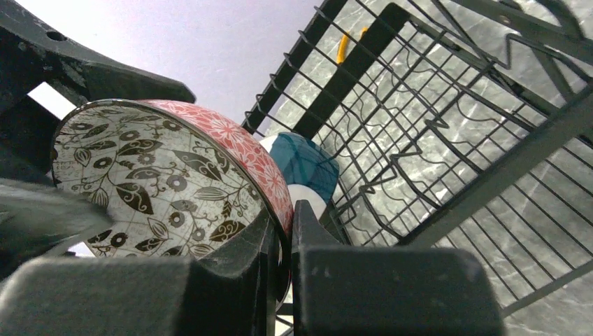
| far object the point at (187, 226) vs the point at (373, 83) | The point at (373, 83) |
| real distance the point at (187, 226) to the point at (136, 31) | 60.1 cm |
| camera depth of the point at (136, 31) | 60.7 cm |
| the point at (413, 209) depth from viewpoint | 41.3 cm |
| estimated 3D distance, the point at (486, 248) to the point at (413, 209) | 10.2 cm |
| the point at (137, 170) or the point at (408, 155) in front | The point at (137, 170) |
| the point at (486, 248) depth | 33.1 cm |
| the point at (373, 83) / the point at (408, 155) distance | 16.6 cm |
